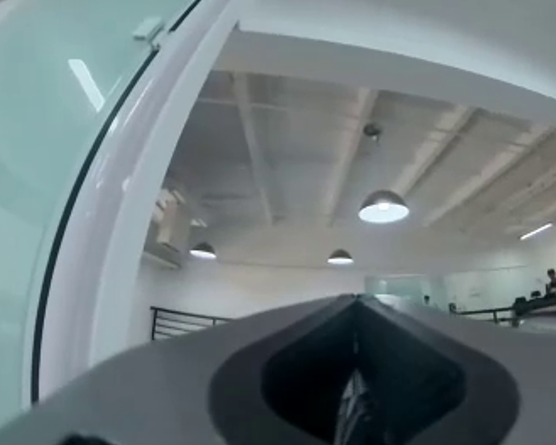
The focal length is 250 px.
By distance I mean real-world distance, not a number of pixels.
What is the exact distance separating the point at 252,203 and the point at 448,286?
539.4cm

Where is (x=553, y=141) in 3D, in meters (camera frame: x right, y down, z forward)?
(4.599, -1.204, 2.532)

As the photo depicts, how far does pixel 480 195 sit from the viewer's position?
180.13 inches

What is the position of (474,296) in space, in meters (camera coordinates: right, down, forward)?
(5.041, 2.287, 5.556)

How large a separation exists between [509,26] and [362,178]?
12.793 feet

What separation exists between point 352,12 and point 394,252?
6.217 metres

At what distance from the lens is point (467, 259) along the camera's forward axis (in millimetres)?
5890

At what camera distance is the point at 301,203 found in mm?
5753

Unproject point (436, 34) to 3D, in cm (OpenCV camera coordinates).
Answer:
(80.2, -100.8, 94.3)

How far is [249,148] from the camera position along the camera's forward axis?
3.749m

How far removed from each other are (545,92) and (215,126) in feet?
12.214

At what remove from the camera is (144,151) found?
20.60 inches

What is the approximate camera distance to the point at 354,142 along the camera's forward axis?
11.640 feet

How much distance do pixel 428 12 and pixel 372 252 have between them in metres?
5.933

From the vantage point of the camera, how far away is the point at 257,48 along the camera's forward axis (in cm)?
93.0

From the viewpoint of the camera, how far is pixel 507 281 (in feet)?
18.043

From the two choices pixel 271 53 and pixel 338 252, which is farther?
pixel 338 252

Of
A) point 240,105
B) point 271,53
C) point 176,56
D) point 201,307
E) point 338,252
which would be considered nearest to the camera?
point 176,56

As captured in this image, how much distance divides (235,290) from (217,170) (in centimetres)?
311.3

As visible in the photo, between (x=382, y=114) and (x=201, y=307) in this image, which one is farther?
(x=201, y=307)

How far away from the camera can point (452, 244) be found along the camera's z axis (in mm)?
6065

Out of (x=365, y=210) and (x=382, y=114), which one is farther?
(x=382, y=114)

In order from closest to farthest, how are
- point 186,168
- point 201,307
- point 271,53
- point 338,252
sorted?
point 271,53 < point 186,168 < point 338,252 < point 201,307
